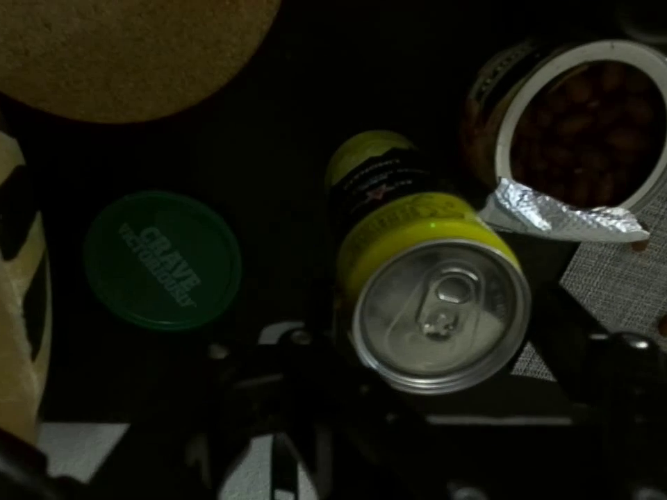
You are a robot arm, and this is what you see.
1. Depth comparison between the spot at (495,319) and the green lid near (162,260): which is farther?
the green lid near (162,260)
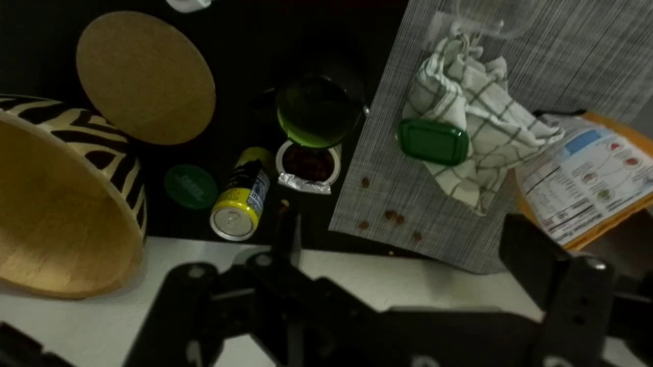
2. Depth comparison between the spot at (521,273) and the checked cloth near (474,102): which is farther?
the checked cloth near (474,102)
